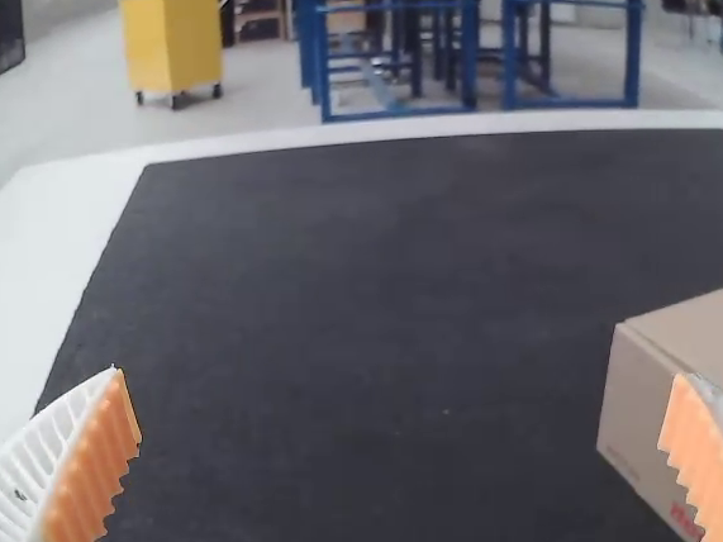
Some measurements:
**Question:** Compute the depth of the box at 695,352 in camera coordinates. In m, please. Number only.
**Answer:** 0.314

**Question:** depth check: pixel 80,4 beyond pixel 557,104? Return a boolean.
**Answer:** true

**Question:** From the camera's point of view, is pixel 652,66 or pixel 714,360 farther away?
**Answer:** pixel 652,66

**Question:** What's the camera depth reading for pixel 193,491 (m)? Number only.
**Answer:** 0.371

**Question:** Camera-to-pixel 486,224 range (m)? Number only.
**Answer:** 0.689

